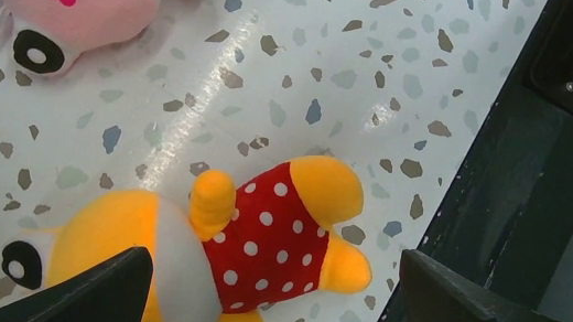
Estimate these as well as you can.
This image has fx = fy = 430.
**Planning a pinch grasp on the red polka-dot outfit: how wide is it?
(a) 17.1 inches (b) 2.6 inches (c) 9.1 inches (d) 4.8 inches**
(b) 2.6 inches

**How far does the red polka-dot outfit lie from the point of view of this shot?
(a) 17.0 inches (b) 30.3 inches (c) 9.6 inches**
(c) 9.6 inches

